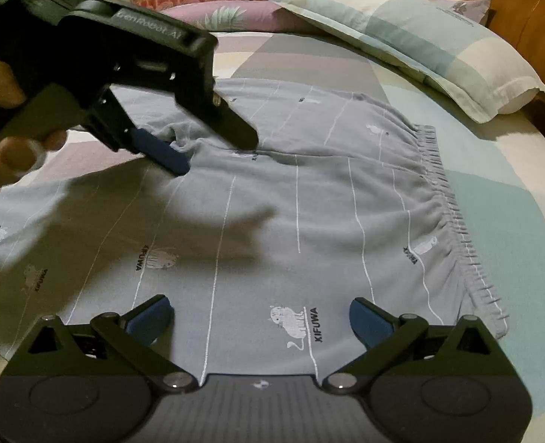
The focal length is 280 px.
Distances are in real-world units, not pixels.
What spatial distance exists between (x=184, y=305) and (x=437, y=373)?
0.421 feet

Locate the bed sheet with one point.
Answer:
(514, 210)

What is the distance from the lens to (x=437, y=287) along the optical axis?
0.151 metres

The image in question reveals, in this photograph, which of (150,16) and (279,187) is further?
(279,187)

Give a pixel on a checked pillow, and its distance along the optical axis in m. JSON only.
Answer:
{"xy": [420, 42], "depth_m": 0.389}

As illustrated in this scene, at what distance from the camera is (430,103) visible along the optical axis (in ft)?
1.234

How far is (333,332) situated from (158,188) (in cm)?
16.6

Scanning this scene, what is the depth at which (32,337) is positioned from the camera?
0.057 metres

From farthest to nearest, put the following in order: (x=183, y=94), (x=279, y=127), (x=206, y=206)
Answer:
(x=279, y=127)
(x=206, y=206)
(x=183, y=94)

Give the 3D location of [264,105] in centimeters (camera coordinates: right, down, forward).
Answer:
(-0.9, -13.9, 31.3)

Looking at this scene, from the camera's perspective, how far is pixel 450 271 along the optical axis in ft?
0.514

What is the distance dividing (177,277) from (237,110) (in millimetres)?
221

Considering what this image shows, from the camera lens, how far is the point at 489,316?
125 mm

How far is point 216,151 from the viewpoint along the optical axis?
0.235 meters

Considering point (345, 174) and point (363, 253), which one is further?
point (345, 174)

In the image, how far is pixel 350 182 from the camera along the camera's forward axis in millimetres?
207

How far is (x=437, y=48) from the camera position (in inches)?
14.26

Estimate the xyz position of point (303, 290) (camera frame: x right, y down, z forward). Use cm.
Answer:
(1.7, 3.8, 15.3)

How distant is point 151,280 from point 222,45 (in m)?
0.649
